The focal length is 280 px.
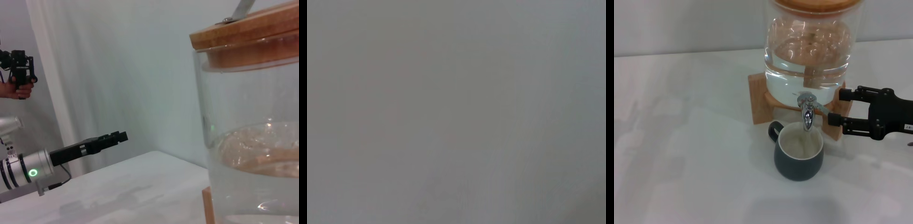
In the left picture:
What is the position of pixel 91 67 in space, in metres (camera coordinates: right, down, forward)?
(-0.236, -0.171, 1.082)

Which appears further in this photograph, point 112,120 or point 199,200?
point 112,120

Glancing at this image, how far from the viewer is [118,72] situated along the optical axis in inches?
36.68

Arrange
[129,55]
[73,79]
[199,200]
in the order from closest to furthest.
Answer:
1. [199,200]
2. [129,55]
3. [73,79]

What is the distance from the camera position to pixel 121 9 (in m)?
0.83

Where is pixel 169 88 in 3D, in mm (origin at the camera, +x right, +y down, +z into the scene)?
(45, -63, 736)

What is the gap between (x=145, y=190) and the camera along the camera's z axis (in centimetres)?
63.9

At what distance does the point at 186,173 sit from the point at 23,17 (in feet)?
3.43

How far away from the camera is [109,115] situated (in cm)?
105.9

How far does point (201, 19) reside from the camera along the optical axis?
0.58 meters

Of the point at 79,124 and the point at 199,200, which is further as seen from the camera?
the point at 79,124

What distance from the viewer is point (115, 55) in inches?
36.33

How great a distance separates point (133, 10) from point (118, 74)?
0.753 ft

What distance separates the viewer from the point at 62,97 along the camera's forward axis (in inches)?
55.14

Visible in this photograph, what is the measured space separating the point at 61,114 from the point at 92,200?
2.776 feet

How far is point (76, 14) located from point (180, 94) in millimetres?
604

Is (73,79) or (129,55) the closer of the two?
(129,55)

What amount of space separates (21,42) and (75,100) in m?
0.36

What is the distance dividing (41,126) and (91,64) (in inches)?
21.37

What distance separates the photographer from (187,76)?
66.8cm

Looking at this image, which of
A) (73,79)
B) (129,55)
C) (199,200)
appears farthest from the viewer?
(73,79)

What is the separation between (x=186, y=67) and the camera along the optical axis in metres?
0.66

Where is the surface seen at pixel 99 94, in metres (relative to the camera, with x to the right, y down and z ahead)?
(-0.202, -0.068, 1.080)
